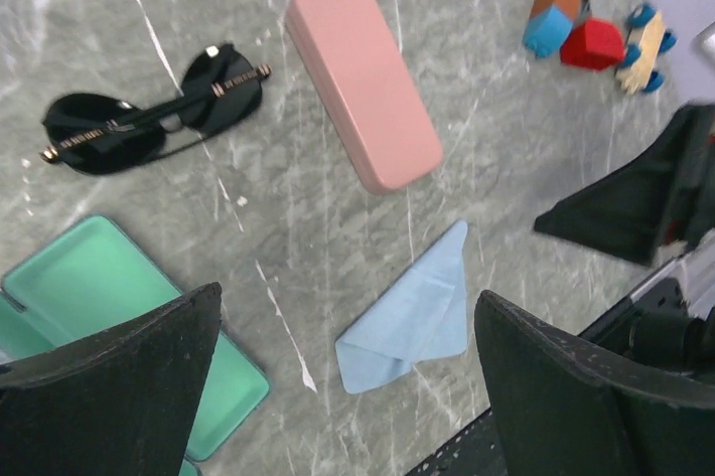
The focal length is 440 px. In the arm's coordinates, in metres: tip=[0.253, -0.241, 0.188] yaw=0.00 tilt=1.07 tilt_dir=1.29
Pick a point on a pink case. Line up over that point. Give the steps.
Pink case: pixel (339, 32)
Where the gripper would land: (241, 294)
Gap right in the image ≈ 0.055 m
Gap up in the image ≈ 0.192 m
Image right, in the arm's axes = (cos(yaw), sin(yaw)) = (cos(0.00), sin(0.00)) = (1.000, 0.000)
Image up, in the arm's axes = (-sin(yaw), cos(yaw)) = (0.000, 1.000)
Move = gap right × image right + gap up × image up = 0.055 × (1.000, 0.000) + 0.192 × (0.000, 1.000) = (0.055, 0.192) m
New position = tip + move = (0.253, -0.241) + (0.055, 0.192) = (0.308, -0.049) m
Distance to move = √(0.055² + 0.192²) = 0.200 m
Already lined up (within 0.02 m)? 0.200 ≥ 0.02, so no
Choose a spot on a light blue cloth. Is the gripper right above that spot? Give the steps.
Light blue cloth: pixel (408, 331)
Where the gripper would land: (241, 294)
Gap right in the image ≈ 0.139 m
Gap up in the image ≈ -0.030 m
Image right, in the arm's axes = (cos(yaw), sin(yaw)) = (cos(0.00), sin(0.00)) = (1.000, 0.000)
Image up, in the arm's axes = (-sin(yaw), cos(yaw)) = (0.000, 1.000)
Move = gap right × image right + gap up × image up = 0.139 × (1.000, 0.000) + (-0.030) × (0.000, 1.000) = (0.139, -0.030) m
New position = tip + move = (0.253, -0.241) + (0.139, -0.030) = (0.392, -0.271) m
Distance to move = √(0.139² + (-0.030)²) = 0.142 m
Lined up (within 0.02 m)? 0.142 ≥ 0.02, so no
